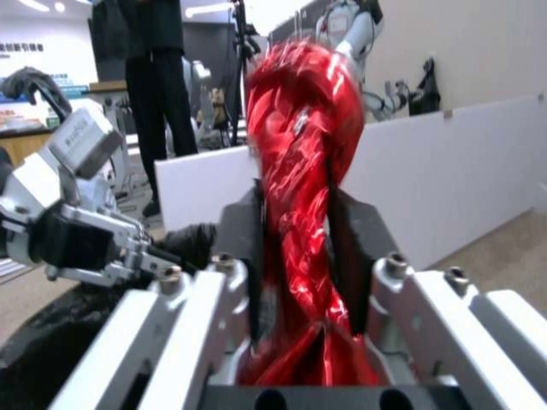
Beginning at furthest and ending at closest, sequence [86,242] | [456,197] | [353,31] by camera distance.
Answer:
[353,31], [456,197], [86,242]

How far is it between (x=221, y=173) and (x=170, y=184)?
0.332 ft

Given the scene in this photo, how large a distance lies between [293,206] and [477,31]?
6.360 feet

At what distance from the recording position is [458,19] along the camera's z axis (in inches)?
62.67

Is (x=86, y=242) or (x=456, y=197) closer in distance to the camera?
(x=86, y=242)

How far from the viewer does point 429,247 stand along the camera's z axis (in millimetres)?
948

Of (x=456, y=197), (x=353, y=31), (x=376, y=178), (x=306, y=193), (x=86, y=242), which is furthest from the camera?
(x=353, y=31)

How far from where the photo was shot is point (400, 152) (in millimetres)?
813

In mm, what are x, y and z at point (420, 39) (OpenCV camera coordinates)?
(964, -821, 1809)

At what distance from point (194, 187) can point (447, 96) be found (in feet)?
5.828

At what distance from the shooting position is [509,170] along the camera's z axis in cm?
114.7

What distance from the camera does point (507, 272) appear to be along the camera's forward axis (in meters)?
0.932

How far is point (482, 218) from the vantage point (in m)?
1.098

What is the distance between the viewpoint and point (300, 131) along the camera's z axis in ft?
0.361

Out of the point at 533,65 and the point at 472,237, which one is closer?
the point at 472,237

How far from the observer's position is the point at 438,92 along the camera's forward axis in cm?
174.5

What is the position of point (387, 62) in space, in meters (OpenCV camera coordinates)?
(0.847, -0.807, 2.067)

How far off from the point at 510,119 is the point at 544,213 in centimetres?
46.4

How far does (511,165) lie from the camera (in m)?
1.149

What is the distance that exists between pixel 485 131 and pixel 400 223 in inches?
19.27

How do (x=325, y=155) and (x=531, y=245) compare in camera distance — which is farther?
(x=531, y=245)

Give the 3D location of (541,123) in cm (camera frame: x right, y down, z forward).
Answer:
(119.0, -27.4, 122.7)

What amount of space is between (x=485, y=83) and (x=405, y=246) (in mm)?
1163
